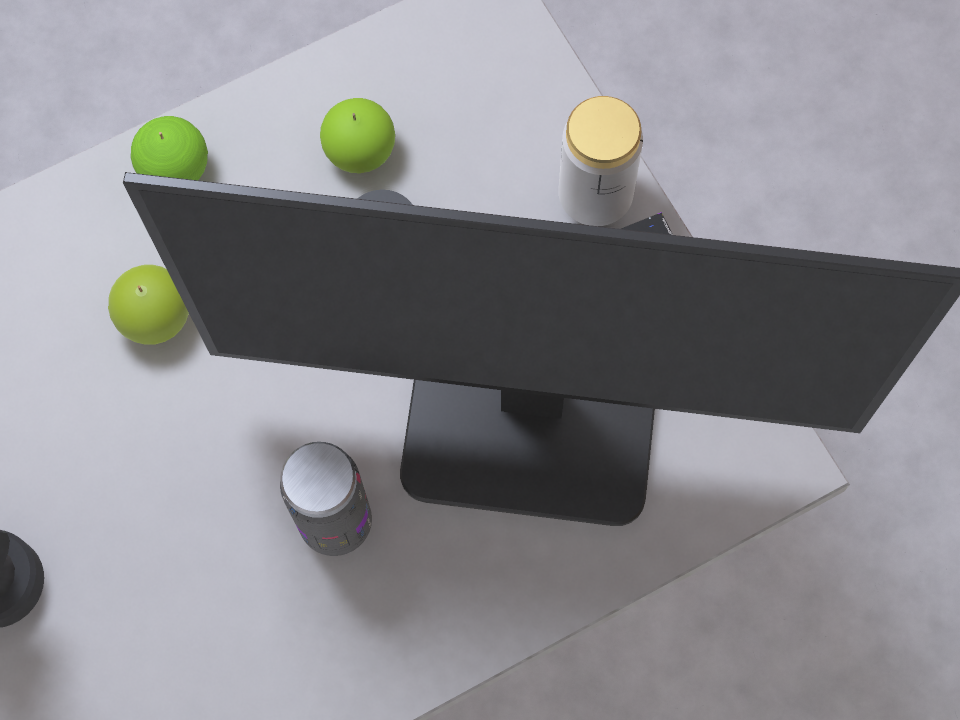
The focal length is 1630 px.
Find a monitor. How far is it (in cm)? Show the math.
Pixel: (539, 330)
Edges: (197, 329), (878, 407)
Size in the image = sqrt((878 - 197)^2 + (407 - 329)^2) = 685 px
Actual size: about 55.3 cm
Distance from the camera = focal length * actual size / size in the image = 1630 * 55.3 / 685 = 131.6 cm
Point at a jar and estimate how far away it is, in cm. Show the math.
Pixel: (600, 160)
Edges: (561, 157), (638, 163)
Size in the image = sqrt((638 - 561)^2 + (163 - 157)^2) = 77 px
Actual size: about 6.8 cm
Distance from the camera = focal length * actual size / size in the image = 1630 * 6.8 / 77 = 143.9 cm
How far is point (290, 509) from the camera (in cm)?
132.0
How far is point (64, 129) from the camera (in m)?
2.39
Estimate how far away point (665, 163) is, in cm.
236.4
